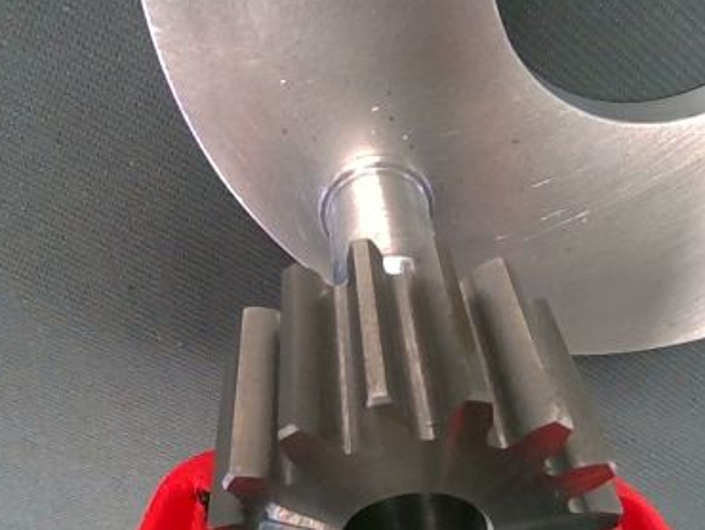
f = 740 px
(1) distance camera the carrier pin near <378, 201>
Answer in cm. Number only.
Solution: 9.8
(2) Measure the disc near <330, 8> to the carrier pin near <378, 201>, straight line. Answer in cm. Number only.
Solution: 2.5
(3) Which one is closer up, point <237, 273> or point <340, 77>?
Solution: point <340, 77>
